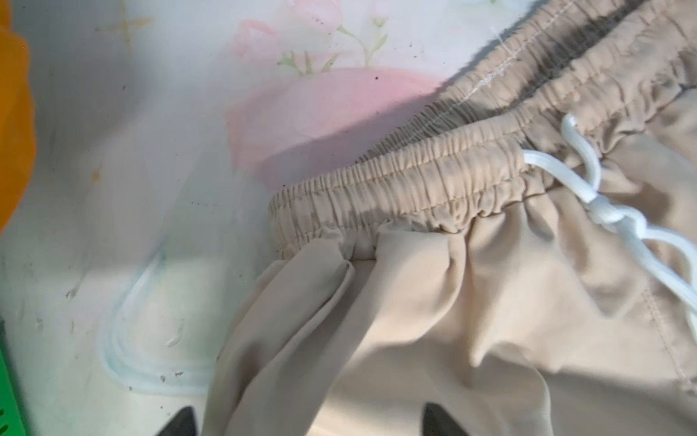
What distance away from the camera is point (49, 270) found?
0.445 ft

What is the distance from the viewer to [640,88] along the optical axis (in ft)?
0.550

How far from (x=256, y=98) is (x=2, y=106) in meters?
0.098

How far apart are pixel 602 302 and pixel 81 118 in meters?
0.276

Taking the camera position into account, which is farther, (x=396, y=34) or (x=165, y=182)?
(x=396, y=34)

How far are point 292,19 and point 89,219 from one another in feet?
0.472

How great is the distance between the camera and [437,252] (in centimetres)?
14.4

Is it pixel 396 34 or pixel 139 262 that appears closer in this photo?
pixel 139 262

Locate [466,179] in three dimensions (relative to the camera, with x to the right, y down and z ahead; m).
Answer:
(0.055, -0.016, 0.153)

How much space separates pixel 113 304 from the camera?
140 millimetres

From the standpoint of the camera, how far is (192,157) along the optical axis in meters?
0.150

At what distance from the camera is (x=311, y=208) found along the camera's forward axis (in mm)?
146

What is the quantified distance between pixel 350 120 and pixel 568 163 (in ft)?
0.346

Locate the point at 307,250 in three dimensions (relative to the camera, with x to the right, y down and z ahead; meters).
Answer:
(-0.019, 0.014, 0.133)

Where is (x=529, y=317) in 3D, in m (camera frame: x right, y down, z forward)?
(0.086, 0.046, 0.155)

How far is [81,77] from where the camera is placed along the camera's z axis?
0.143 meters

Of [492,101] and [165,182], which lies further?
[492,101]

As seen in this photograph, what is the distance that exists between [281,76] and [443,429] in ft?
0.515

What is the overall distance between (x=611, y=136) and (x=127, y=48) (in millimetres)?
243

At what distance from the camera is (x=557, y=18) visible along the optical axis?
0.178 m

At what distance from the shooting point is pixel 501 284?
14.8 cm
